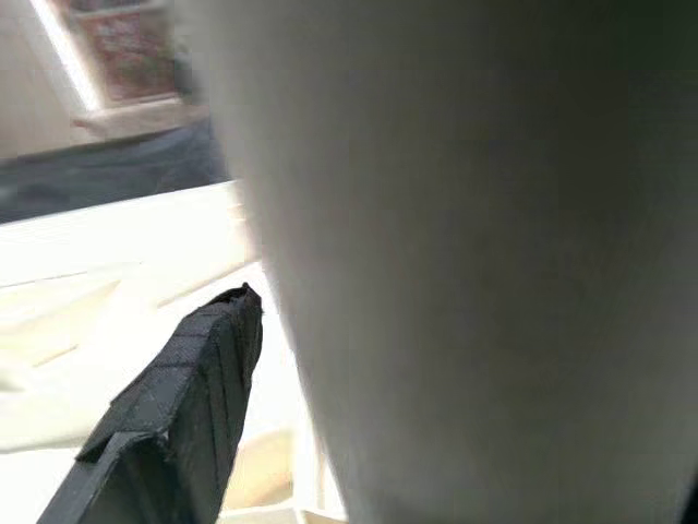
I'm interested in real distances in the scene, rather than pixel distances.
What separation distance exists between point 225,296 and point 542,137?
7.6 centimetres

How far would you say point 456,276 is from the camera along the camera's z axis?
0.05 meters

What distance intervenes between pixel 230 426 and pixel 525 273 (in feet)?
0.19

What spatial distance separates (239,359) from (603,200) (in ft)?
0.22

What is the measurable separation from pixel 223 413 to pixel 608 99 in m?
0.07

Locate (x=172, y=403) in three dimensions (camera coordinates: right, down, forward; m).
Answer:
(-0.026, 0.021, 0.063)

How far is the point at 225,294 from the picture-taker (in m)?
0.10

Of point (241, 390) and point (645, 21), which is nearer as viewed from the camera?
point (645, 21)

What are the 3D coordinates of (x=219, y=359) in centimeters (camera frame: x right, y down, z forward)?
(-2.3, 1.8, 7.7)

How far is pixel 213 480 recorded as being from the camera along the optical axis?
0.230ft

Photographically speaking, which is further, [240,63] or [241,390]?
[241,390]

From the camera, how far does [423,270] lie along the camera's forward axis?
4.9 cm

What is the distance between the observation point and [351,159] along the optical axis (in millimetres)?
47

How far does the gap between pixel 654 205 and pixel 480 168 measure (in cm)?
1.9

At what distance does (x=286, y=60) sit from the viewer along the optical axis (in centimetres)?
4.6

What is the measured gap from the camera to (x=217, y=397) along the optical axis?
7.4cm

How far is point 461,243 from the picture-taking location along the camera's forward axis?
0.05 meters

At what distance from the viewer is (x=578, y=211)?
0.05 meters

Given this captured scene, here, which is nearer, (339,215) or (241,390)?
(339,215)

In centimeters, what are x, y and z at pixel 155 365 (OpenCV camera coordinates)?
(-3.2, 1.7, 7.1)
